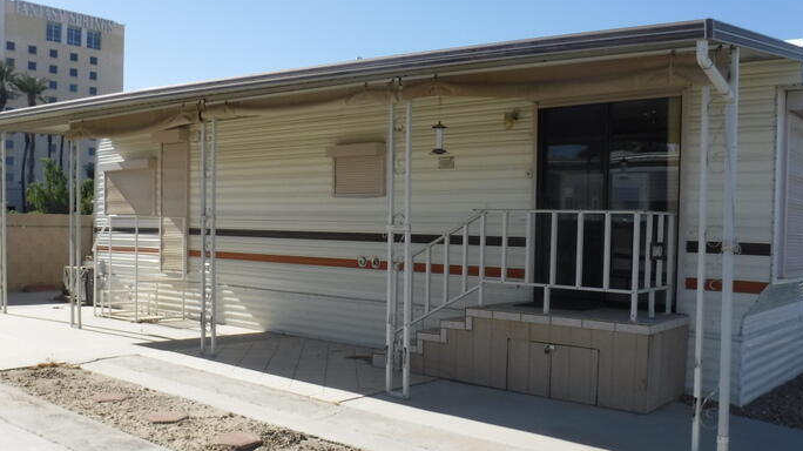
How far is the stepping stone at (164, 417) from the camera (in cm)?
596.9
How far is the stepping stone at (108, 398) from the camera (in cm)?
656.2
